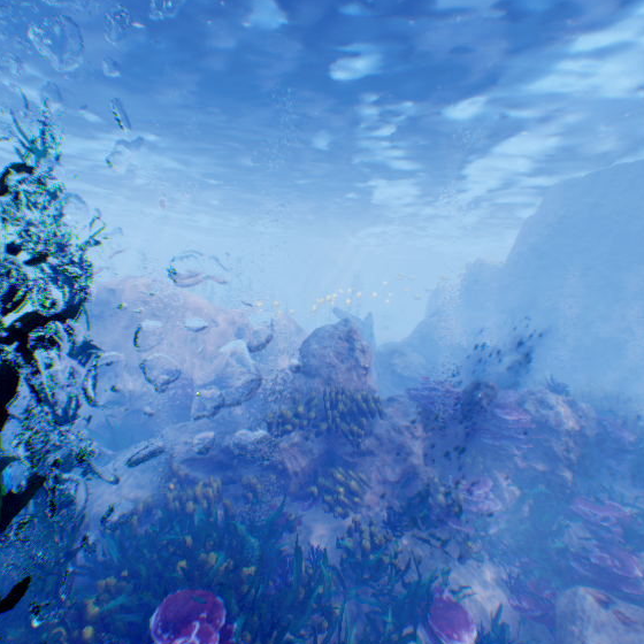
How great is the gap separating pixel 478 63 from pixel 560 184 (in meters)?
13.6

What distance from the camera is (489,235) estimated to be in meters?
40.4

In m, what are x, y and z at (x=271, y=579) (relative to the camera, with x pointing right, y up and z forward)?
(-0.87, -4.48, 6.62)

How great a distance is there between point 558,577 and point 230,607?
21.6 feet

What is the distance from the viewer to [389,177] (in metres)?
22.3

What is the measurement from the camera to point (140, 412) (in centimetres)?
1341

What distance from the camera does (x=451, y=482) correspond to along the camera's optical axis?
28.8 feet

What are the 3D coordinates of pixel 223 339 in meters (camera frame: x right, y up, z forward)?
(-4.39, -0.76, 16.55)

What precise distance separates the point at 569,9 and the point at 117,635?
598 inches

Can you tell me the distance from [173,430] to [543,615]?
9.15m

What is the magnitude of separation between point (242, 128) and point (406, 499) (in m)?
16.1

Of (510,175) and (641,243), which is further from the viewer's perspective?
(510,175)

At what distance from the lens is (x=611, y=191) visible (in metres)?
18.3

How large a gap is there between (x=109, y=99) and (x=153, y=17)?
621 centimetres

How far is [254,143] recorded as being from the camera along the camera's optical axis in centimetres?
1810

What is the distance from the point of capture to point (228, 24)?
9.81 meters

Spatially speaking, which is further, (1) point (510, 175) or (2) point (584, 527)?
(1) point (510, 175)

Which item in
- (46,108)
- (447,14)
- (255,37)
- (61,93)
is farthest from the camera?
(46,108)

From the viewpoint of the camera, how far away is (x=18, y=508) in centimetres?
167

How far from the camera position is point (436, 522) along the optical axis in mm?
8080

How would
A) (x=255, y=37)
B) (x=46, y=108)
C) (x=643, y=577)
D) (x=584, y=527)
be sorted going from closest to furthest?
1. (x=643, y=577)
2. (x=584, y=527)
3. (x=255, y=37)
4. (x=46, y=108)

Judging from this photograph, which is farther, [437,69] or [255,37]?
[437,69]

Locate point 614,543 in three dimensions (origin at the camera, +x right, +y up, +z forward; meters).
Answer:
(6.07, -4.57, 7.76)
